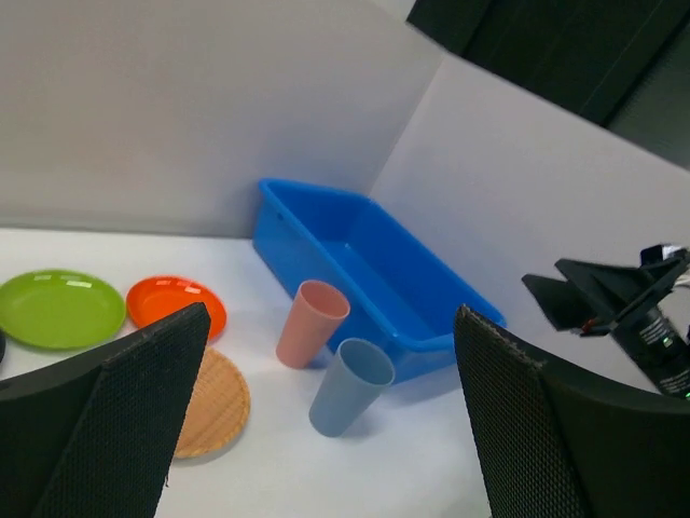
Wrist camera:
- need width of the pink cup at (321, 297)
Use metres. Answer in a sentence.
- The real-world width of the pink cup at (321, 297) is close to 0.071 metres.
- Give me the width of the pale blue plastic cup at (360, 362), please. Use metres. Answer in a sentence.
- The true width of the pale blue plastic cup at (360, 362) is 0.071 metres.
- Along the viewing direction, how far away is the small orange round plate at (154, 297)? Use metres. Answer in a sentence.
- Looking through the camera, the small orange round plate at (154, 297) is about 0.656 metres away.
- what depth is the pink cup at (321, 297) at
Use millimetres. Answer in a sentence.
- The pink cup at (321, 297) is at a depth of 696 millimetres.
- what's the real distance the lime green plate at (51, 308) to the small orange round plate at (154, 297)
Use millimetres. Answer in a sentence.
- The distance separating the lime green plate at (51, 308) and the small orange round plate at (154, 297) is roughly 139 millimetres.
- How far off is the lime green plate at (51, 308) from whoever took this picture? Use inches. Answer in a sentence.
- In this image, the depth of the lime green plate at (51, 308) is roughly 21.6 inches.
